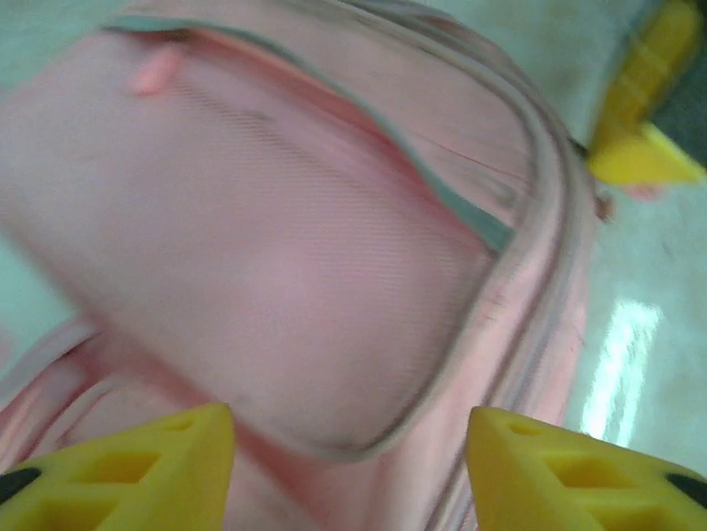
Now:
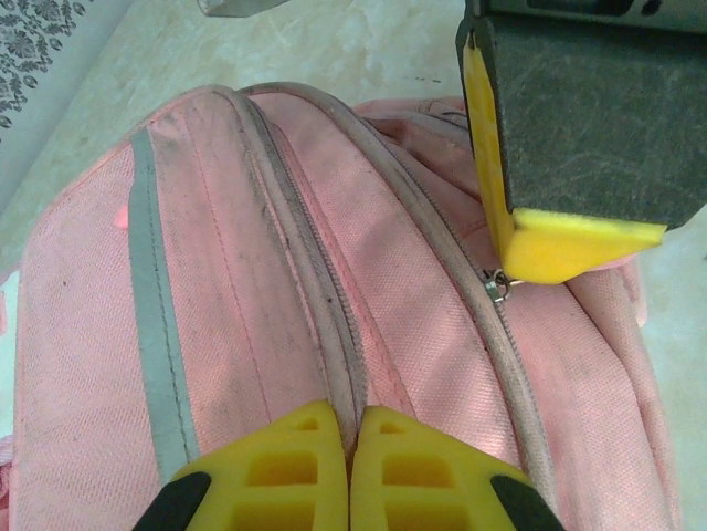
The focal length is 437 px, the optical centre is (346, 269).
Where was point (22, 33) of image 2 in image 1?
out of view
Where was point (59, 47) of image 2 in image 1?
out of view
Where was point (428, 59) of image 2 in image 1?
[479, 17]
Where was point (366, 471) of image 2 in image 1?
on the gripper
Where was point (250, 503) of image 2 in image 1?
on the gripper
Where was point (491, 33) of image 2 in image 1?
moved
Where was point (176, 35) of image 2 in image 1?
out of view
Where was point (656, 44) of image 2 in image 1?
out of view
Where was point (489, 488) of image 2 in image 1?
on the gripper
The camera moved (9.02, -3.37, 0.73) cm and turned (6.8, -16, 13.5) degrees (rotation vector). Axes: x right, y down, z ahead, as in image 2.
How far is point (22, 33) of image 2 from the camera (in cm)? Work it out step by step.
Match in image 1: out of view, so can't triangulate
Depth by eye ≈ 50.6 cm
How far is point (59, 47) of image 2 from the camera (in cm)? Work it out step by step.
Match in image 1: out of view, so can't triangulate
Depth by eye ≈ 53.6 cm
